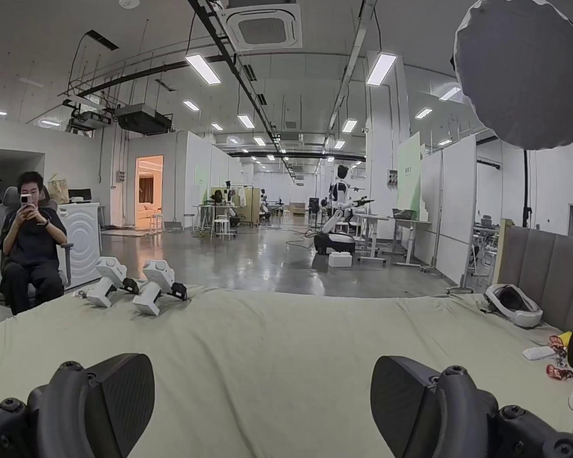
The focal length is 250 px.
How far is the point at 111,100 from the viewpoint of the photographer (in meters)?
5.321

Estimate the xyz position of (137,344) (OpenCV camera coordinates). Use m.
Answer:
(-0.379, 0.294, 0.506)

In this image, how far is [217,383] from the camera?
0.417 m

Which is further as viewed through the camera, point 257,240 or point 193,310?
point 257,240

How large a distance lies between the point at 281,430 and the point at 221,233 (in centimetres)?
554.0

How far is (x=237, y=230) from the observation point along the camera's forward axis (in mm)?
6379

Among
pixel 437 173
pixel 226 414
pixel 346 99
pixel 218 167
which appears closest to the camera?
pixel 226 414

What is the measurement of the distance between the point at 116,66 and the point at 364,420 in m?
7.173

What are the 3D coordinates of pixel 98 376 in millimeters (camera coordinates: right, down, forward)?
(-62, 49, 56)

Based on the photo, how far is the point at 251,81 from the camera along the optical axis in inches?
249.60

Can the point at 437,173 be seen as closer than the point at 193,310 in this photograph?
No

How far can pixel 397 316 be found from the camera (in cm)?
78.7

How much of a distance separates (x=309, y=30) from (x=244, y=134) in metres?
4.001

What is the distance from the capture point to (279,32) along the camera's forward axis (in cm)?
275.9

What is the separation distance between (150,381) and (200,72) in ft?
17.289

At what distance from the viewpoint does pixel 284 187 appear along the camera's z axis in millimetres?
7066

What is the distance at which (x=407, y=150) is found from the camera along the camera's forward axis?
3965mm

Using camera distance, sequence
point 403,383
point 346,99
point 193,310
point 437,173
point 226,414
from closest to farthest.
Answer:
1. point 403,383
2. point 226,414
3. point 193,310
4. point 437,173
5. point 346,99

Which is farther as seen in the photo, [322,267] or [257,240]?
[257,240]

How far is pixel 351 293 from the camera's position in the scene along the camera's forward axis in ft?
7.948

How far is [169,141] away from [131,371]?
25.533 feet

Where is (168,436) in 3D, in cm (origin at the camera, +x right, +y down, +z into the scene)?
(-17.9, 32.4, 26.2)

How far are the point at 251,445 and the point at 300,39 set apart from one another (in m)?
4.079
